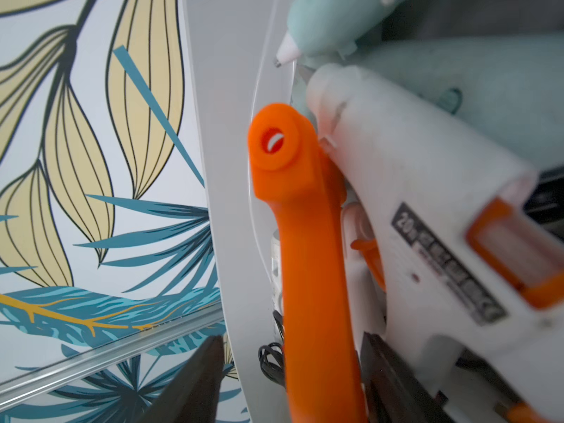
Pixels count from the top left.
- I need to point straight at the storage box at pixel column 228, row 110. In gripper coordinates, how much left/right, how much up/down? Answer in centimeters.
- left 5.6 centimeters, then up 6.7 centimeters
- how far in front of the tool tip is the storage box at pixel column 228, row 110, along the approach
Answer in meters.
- 0.160 meters
